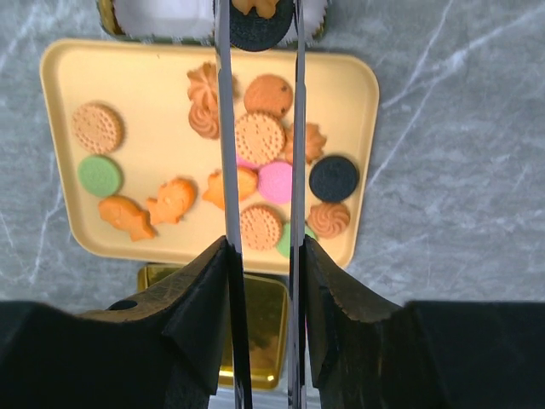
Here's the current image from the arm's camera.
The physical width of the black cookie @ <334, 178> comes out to 4.6 cm.
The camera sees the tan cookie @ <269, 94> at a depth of 29.8 cm.
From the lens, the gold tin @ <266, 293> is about 38.8 cm away.
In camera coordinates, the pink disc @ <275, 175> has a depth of 32.6 cm.
